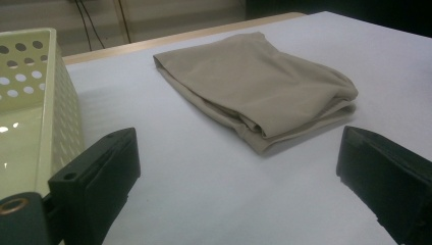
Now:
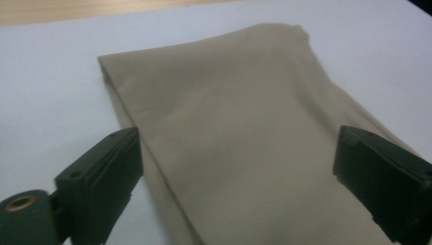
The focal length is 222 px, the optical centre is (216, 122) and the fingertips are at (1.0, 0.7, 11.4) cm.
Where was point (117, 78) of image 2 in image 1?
[163, 62]
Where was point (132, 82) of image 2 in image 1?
[171, 62]
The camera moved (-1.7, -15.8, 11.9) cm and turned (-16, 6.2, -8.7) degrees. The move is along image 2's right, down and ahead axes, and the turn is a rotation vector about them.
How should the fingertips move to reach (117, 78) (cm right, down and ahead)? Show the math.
Match in image 1: (163, 62)
Lens distortion: small
Corrected for the turn = (163, 62) rotated by (16, -6.2, 8.7) degrees = (144, -27)
Disparity in y = -27 - 78 = -105 px
Pixels from centre = -27 - 122 = -149 px
Depth = (focal length * move down - pixels from centre * move ahead) / disparity = (222 * (-15.8) - (-149) * 11.9) / (-105) = (-3507.6 - (-1773.1)) / (-105) = -1734.5 / (-105) = 16.5 cm
Right of the camera = (x - centre x) * depth / focal length = (117 - 216) * 16.5 / 222 = -7.4 cm
Down from the camera = (y - centre y) * depth / focal length = (78 - 122) * 16.5 / 222 = -3.3 cm
From the fingertips = (right, down, depth) - fingertips = (-7.4, -3.3, 16.5) - (1.0, 0.7, 11.4) = (-8.4, -4.0, 5.1) cm
Between the fingers? no
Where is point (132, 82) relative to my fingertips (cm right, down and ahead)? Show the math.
Match in image 1: (171, 62)
Lens distortion: small
Corrected for the turn = (171, 62) rotated by (16, -6.2, 8.7) degrees = (154, -24)
Disparity in y = -24 - 82 = -106 px
Pixels from centre = -24 - 122 = -146 px
Depth = (focal length * move down - pixels from centre * move ahead) / disparity = (222 * (-15.8) - (-146) * 11.9) / (-106) = (-3507.6 - (-1737.4)) / (-106) = -1770.2 / (-106) = 16.7 cm
Right of the camera = (x - centre x) * depth / focal length = (132 - 216) * 16.7 / 222 = -6.3 cm
Down from the camera = (y - centre y) * depth / focal length = (82 - 122) * 16.7 / 222 = -3.0 cm
From the fingertips = (right, down, depth) - fingertips = (-6.3, -3.0, 16.7) - (1.0, 0.7, 11.4) = (-7.3, -3.7, 5.3) cm
Between the fingers? no
